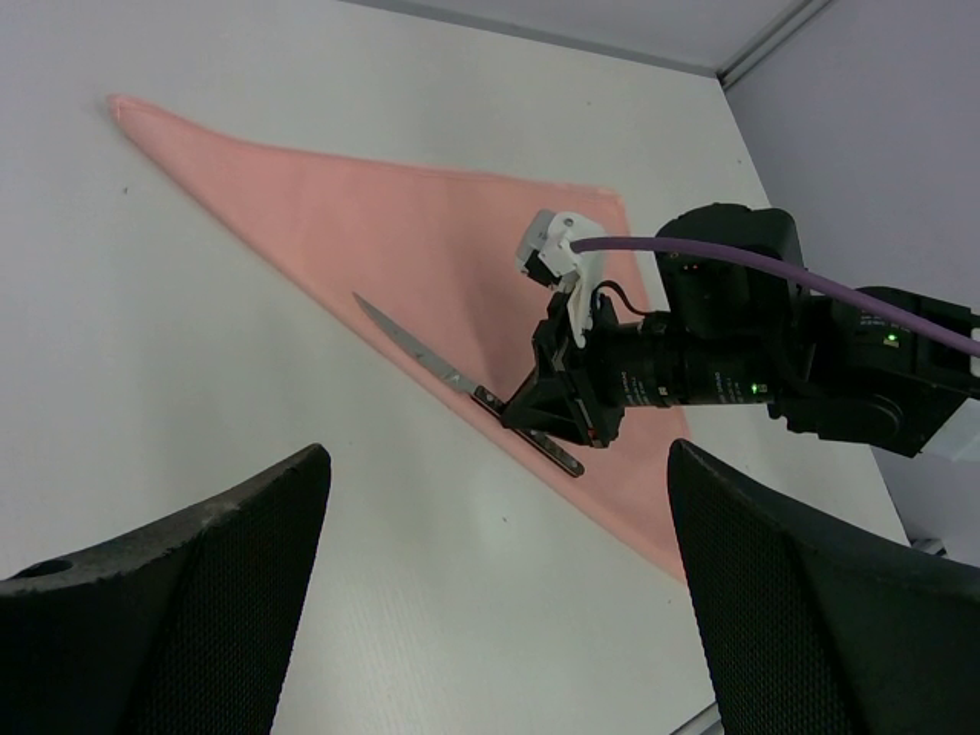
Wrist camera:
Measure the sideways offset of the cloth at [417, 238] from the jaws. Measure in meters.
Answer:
left: 0.07
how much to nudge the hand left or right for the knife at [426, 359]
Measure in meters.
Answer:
left: 0.06
